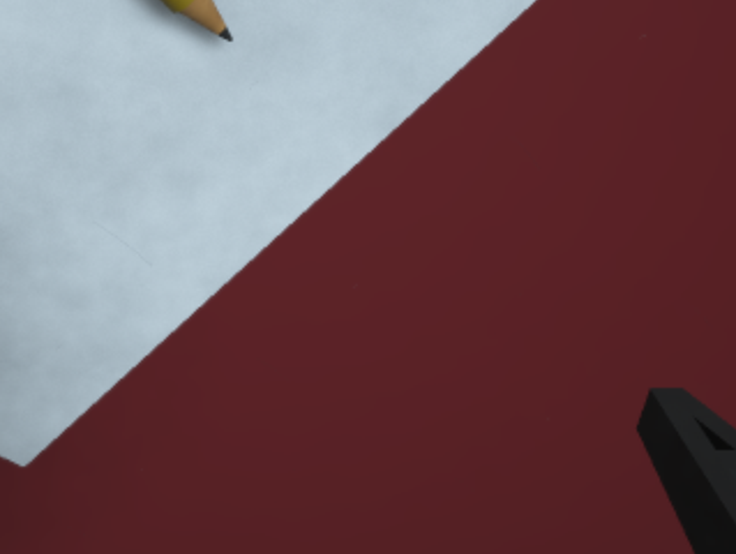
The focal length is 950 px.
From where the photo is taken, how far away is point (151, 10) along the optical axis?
337 millimetres

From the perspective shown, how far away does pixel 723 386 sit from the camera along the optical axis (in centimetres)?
54.9

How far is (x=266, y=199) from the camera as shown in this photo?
1.309ft

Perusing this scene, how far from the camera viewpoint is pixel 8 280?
39.2 centimetres

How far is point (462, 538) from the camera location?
0.588 metres

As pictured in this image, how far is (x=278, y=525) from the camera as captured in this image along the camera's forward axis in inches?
21.34
